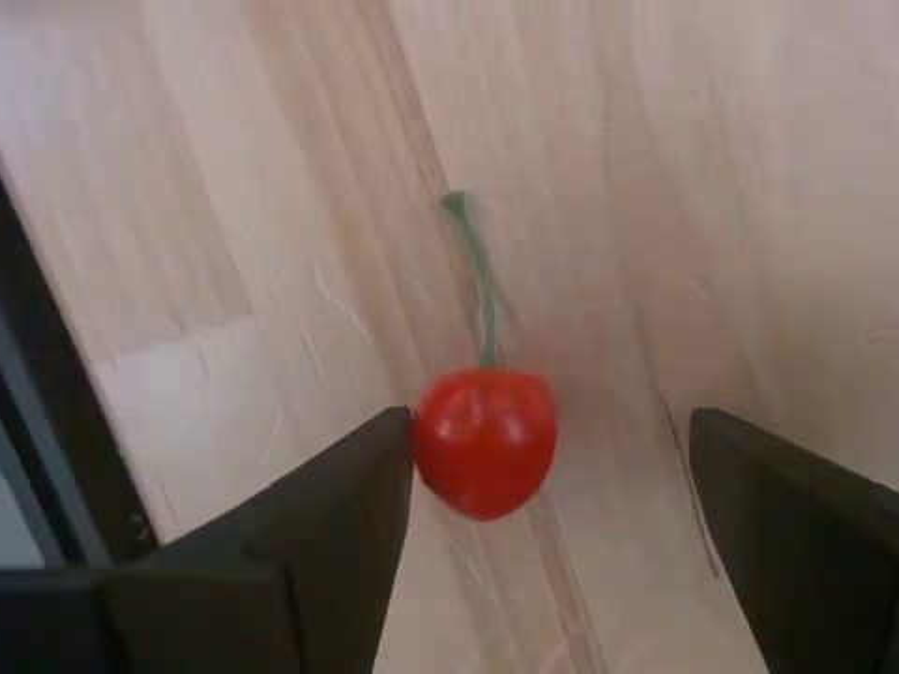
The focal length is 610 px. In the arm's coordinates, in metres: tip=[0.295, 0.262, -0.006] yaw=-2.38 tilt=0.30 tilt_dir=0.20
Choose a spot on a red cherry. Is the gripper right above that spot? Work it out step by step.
Red cherry: at (486, 431)
Where the gripper would land: (565, 437)
Offset right in the image ≈ -0.011 m
Offset up in the image ≈ 0.005 m
Image right, in the arm's axes = (cos(yaw), sin(yaw)) = (cos(-2.38), sin(-2.38)) = (-0.724, -0.690)
Image up, in the arm's axes = (-sin(yaw), cos(yaw)) = (0.690, -0.724)
Move = offset right * image right + offset up * image up = -0.011 * (-0.724, -0.690) + 0.005 * (0.690, -0.724) = (0.011, 0.004) m
New position = tip + move = (0.295, 0.262) + (0.011, 0.004) = (0.306, 0.266) m
Length of the move = sqrt(0.011^2 + 0.004^2) = 0.012 m
Lined up (within 0.02 m)? 0.012 < 0.02, so yes
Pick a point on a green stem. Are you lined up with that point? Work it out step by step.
Green stem: at (457, 197)
Where the gripper would land: (565, 437)
Offset right in the image ≈ -0.022 m
Offset up in the image ≈ 0.043 m
Image right, in the arm's axes = (cos(yaw), sin(yaw)) = (cos(-2.38), sin(-2.38)) = (-0.724, -0.690)
Image up, in the arm's axes = (-sin(yaw), cos(yaw)) = (0.690, -0.724)
Move = offset right * image right + offset up * image up = -0.022 * (-0.724, -0.690) + 0.043 * (0.690, -0.724) = (0.046, -0.016) m
New position = tip + move = (0.295, 0.262) + (0.046, -0.016) = (0.341, 0.246) m
Length of the move = sqrt(0.046^2 + (-0.016)^2) = 0.049 m
Lined up (within 0.02 m)? 0.049 >= 0.02, so no
